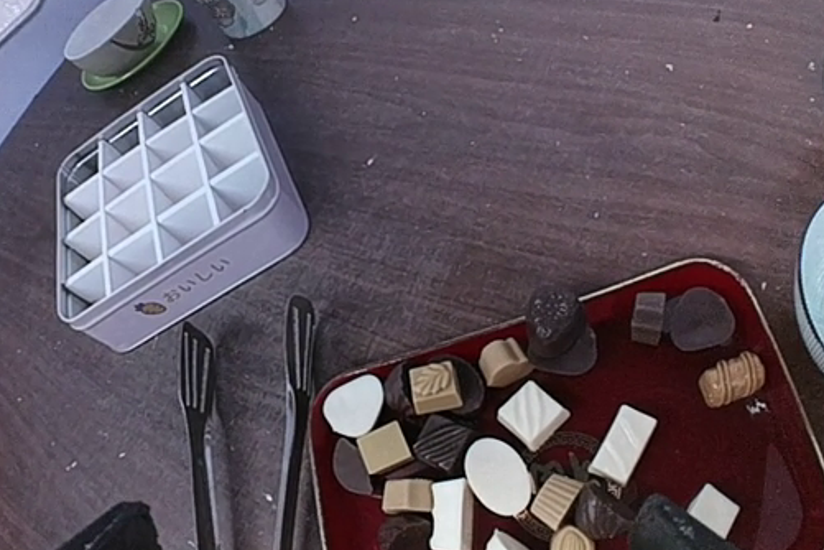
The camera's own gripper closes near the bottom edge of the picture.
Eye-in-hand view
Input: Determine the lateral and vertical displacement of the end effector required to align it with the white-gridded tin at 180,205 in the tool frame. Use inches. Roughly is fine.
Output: It's 5 inches left and 1 inch down.
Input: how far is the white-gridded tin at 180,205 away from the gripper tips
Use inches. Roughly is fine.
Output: Distance is 12 inches.
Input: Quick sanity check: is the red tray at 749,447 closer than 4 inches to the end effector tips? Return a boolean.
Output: False
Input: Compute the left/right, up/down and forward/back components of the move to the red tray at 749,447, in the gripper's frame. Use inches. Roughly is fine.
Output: It's 7 inches right, 4 inches down and 4 inches forward in the gripper's frame.
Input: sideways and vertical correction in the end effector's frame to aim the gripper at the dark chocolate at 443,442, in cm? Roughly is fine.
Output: Go 3 centimetres right and 10 centimetres down.
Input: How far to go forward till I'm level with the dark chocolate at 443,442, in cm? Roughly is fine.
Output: Close to 13 centimetres.
